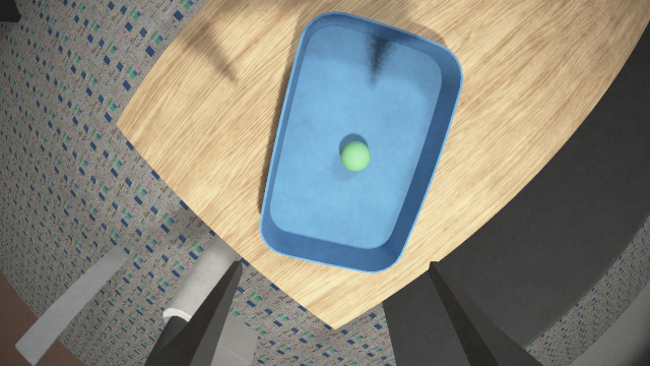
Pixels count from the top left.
Should the end effector go left or right so it's aligned with the spot at column 194, row 60? Answer in JSON. -> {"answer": "left"}
The spot at column 318, row 31, left of the hand or right of it? Answer in JSON. -> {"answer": "left"}
Is the ball still farther away than 5 inches along the line the tool tip is pointing? Answer in JSON. -> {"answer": true}
How far must the jaws travel forward to reach the level of the bin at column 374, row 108 (inches)? No need to be exact. Answer in JSON. -> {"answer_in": 10}
tool tip to the spot at column 531, row 135, distance please
Answer in inches. No need to be exact. Answer in JSON. -> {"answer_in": 17}
need to line the fingers up with the bin, which way, left or right? Answer in JSON. -> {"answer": "right"}
